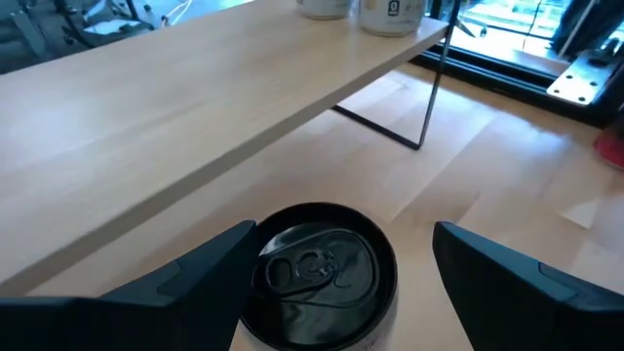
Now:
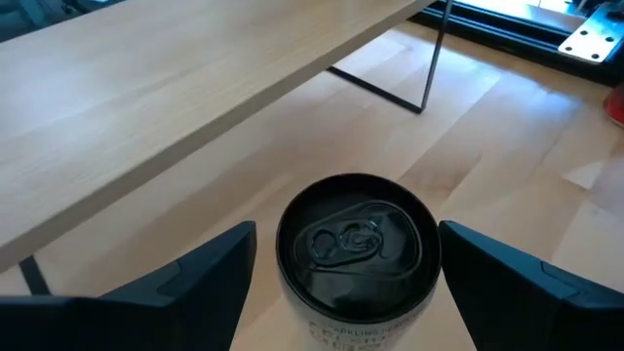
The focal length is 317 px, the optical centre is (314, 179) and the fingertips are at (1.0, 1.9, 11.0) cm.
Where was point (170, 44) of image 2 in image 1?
[172, 80]
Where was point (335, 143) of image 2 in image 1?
[334, 178]
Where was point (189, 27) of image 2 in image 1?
[192, 64]
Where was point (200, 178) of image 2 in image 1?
[197, 211]
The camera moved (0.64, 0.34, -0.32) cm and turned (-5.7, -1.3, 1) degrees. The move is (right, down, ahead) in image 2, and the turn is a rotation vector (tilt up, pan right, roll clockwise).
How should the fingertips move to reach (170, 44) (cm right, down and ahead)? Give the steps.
Match in image 1: (172, 80)
Lens distortion: small
With the camera's turn undone = (172, 80) rotated by (5.7, 1.3, -1) degrees = (174, 48)
Parallax in x = 174 − 170 = 4 px, too small to triangulate
Depth by eye ≈ 21.6 cm
Right of the camera ≈ -10.0 cm
Down from the camera ≈ -9.3 cm
Offset = (right, down, depth) − fingertips = (-10.0, -9.3, 21.6) − (1.0, 1.9, 11.0) = (-11.0, -11.2, 10.6) cm
Would closing now pinch that exact spot? no
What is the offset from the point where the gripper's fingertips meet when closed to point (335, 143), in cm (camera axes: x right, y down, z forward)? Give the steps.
Match in image 1: (334, 178)
Lens distortion: small
With the camera's turn undone = (334, 178) rotated by (5.7, 1.3, -1) degrees = (341, 146)
Parallax in x = 341 − 335 = 6 px, too small to triangulate
Depth by eye ≈ 35.3 cm
Right of the camera = (x − centre x) × depth ÷ focal length = (335 − 314) × 35.3 ÷ 317 = 2.3 cm
Down from the camera = (y − centre y) × depth ÷ focal length = (143 − 179) × 35.3 ÷ 317 = -4.0 cm
Offset = (right, down, depth) − fingertips = (2.3, -4.0, 35.3) − (1.0, 1.9, 11.0) = (1.3, -5.9, 24.3) cm
Would closing now pinch that exact spot? no
